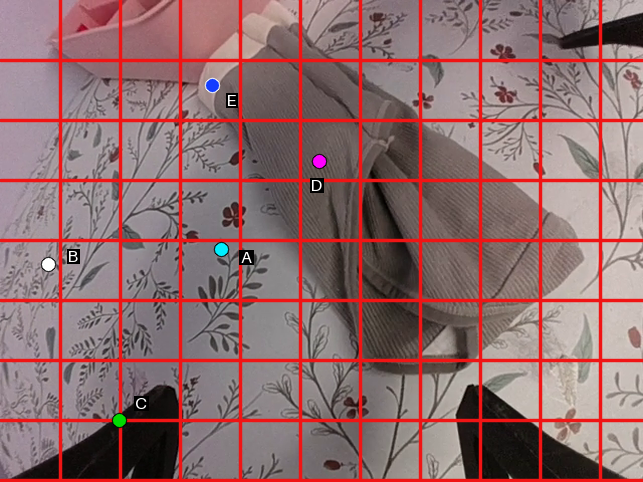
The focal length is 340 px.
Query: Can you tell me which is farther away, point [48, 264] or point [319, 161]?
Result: point [48, 264]
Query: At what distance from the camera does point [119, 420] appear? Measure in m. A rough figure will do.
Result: 0.07 m
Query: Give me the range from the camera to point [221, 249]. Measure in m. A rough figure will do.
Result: 0.19 m
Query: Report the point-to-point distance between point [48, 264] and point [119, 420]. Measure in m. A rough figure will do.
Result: 0.27 m
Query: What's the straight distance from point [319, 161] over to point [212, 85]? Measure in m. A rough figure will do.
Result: 0.10 m
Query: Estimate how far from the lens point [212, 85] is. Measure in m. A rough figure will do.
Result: 0.21 m
